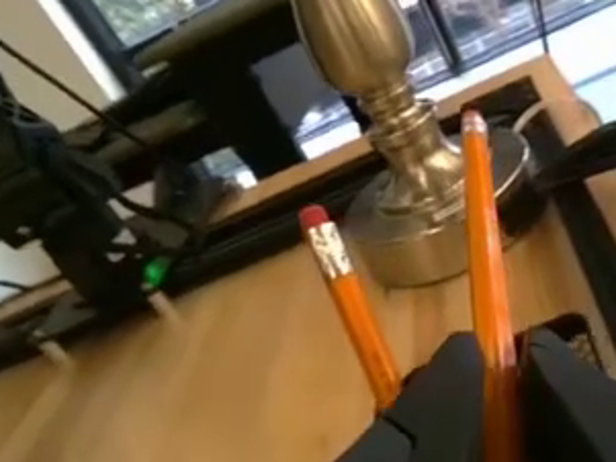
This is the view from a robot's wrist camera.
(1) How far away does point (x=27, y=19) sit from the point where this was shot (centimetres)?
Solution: 336.3 cm
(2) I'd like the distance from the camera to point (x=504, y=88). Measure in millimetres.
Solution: 521 mm
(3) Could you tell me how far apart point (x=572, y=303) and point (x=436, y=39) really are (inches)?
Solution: 124.9 in
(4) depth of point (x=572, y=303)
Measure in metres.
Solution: 0.296 m
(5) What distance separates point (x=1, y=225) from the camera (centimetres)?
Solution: 52.4 cm
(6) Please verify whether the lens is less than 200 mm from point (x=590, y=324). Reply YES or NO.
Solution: NO
